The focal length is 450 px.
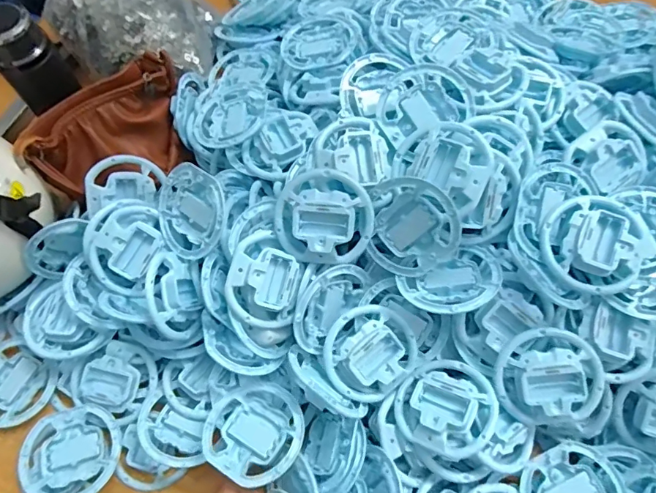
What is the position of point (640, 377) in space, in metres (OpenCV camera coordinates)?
(0.322, 0.135, 0.471)

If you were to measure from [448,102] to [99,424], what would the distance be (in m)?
0.538

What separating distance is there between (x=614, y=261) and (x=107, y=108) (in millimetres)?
612

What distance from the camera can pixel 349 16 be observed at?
2.166 ft

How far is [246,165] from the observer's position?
55.4 centimetres

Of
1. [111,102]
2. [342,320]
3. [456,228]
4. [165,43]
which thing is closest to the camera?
[456,228]

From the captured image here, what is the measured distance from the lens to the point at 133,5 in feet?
2.024

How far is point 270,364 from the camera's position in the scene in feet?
1.666

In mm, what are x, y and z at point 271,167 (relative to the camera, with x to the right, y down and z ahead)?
(-67, -94, 543)

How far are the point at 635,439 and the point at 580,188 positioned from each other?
10.80 inches

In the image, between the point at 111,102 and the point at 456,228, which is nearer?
the point at 456,228

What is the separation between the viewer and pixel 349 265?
0.487 m

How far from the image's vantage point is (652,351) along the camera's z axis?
0.478 m

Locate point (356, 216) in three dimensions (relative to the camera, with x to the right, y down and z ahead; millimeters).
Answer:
(30, -32, 489)

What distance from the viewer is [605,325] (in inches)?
18.44

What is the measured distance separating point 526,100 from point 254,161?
326mm

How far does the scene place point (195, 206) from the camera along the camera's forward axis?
50.6 cm

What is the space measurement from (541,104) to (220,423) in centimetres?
51.1

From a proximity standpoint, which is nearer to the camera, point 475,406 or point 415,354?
point 475,406

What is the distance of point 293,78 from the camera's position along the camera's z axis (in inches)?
24.51

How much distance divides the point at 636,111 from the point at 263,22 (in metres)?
0.552

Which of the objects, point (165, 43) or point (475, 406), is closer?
point (475, 406)

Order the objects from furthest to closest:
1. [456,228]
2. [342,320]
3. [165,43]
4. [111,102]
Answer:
[165,43] > [111,102] > [342,320] > [456,228]
